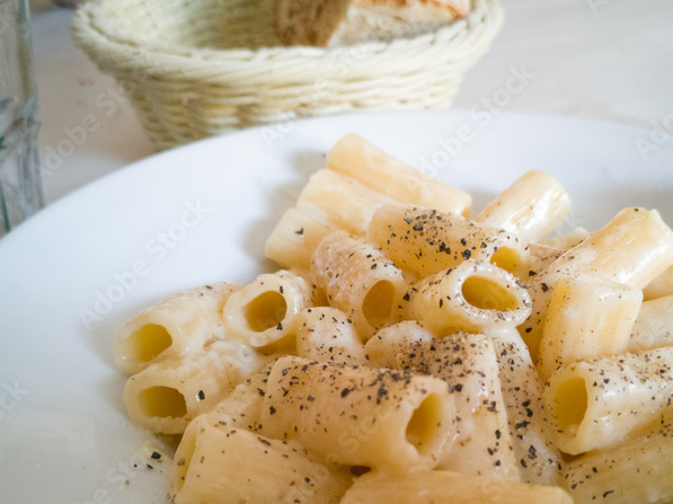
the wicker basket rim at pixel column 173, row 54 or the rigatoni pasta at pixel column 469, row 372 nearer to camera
The rigatoni pasta.
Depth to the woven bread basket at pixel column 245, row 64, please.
37.4 centimeters.
